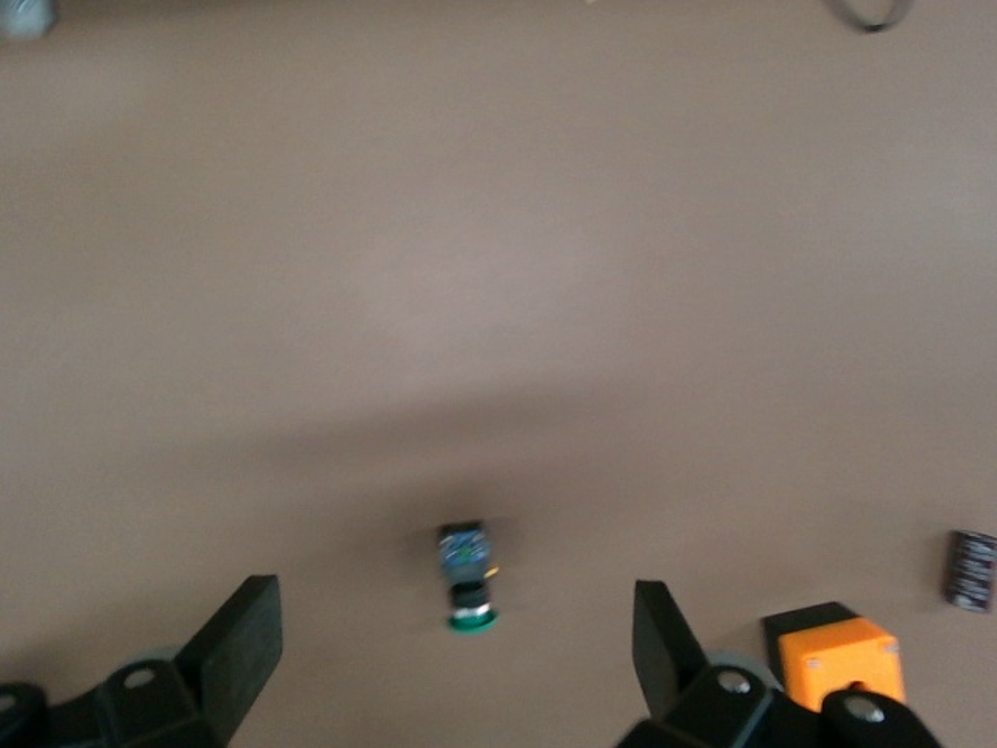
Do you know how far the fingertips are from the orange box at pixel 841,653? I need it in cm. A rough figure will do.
Around 41 centimetres.
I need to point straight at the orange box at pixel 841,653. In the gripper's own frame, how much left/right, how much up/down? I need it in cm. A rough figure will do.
Right: 27 centimetres; down: 18 centimetres.
